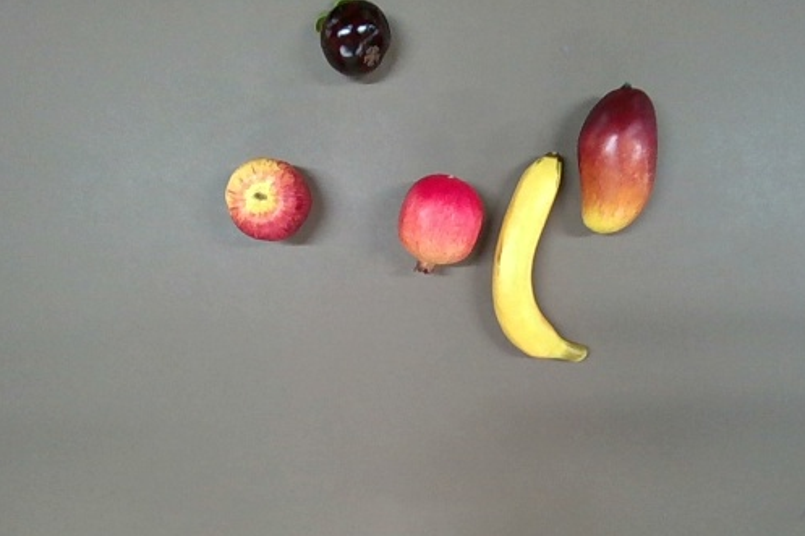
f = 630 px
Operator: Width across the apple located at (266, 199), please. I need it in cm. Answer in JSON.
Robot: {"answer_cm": 7.4}
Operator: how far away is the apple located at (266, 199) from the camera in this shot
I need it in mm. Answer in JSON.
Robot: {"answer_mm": 542}
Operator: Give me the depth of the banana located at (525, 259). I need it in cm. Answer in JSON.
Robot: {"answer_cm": 56.8}
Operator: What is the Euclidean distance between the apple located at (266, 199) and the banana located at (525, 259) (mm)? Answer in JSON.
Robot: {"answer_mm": 234}
